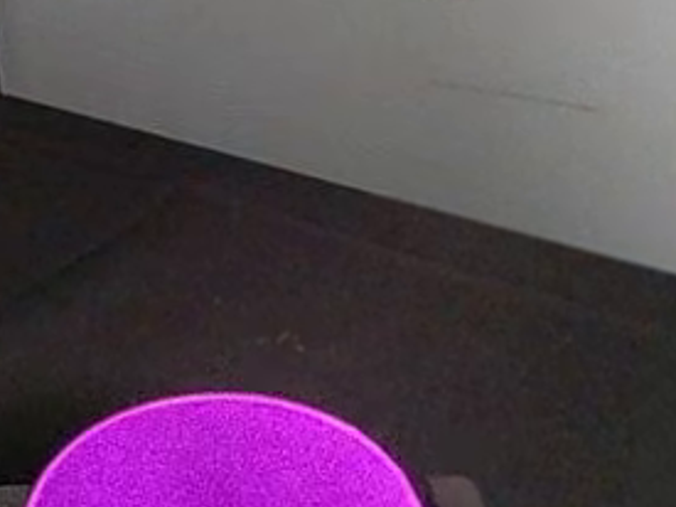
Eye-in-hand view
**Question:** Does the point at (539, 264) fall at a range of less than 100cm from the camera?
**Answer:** yes

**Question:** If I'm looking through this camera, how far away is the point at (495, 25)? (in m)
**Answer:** 0.713m

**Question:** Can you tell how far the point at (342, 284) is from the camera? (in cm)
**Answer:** 38.7cm

